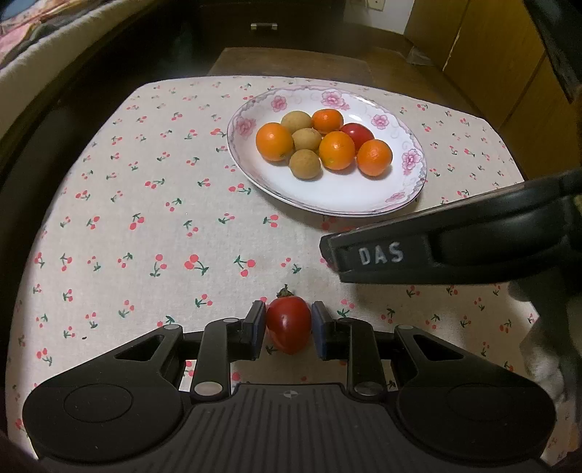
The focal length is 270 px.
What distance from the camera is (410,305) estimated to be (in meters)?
0.199

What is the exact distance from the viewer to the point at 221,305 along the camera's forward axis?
0.185 metres

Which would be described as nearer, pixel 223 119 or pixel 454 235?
pixel 454 235

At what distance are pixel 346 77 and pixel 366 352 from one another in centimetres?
44.6

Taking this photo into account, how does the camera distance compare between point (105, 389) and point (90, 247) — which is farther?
point (90, 247)

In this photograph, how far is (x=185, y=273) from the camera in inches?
7.60

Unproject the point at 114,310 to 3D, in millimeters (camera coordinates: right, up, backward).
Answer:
(-132, -49, -170)

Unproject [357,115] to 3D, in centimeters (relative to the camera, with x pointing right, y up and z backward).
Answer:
(7.8, 15.1, -28.2)

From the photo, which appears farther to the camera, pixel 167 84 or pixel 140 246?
pixel 167 84

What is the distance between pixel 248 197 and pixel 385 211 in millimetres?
114

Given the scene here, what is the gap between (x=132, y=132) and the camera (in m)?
0.264

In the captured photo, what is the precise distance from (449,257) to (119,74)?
0.593 meters

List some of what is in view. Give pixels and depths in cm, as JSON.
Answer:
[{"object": "tomato", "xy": [289, 324], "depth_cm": 14.3}]

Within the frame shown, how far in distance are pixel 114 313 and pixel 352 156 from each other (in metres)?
0.239

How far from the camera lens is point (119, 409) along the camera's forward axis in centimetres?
4.6

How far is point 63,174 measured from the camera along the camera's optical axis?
24.6 centimetres

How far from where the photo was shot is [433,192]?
25.9 cm

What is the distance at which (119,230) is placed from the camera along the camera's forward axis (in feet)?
0.660
